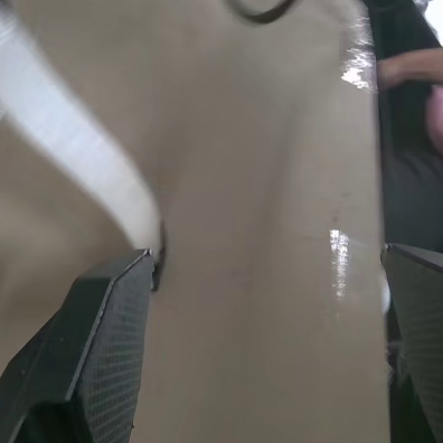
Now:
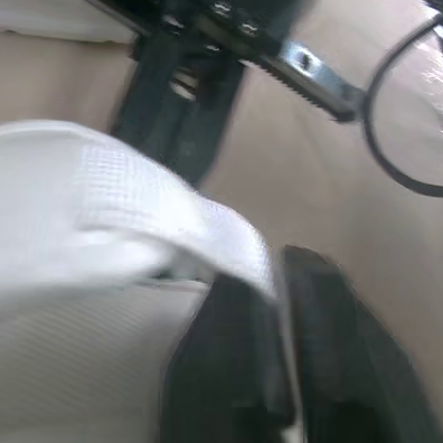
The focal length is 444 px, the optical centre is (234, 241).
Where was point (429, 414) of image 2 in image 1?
on the gripper
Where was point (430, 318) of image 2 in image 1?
[262, 146]
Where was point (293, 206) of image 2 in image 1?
[143, 36]
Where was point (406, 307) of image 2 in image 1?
[239, 132]
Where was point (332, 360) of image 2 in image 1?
on the gripper
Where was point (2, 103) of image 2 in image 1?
out of view
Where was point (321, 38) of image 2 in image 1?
out of view
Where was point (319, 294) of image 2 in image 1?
on the gripper
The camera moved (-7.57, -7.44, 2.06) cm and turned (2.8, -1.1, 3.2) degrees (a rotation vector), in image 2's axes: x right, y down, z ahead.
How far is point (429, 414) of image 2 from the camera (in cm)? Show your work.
Match in image 1: it moves with the camera, so can't triangulate
Depth by eye ~ 5.9 cm
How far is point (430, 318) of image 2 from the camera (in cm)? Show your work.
Match in image 1: (262, 146)
Lens distortion: small
Corrected for the turn = (262, 146) rotated by (-2.8, 1.1, -3.2) degrees = (266, 167)
Parallax in x = 266 - 430 = -164 px
Pixels from centre = 266 - 234 = 32 px
Depth = (focal length * move right - pixels from centre * move ahead) / parallax = (444 * (-7.57) - 32 * 2.06) / (-164) = (-3361.08 - 65.92) / (-164) = -3427 / (-164) = 20.9 cm
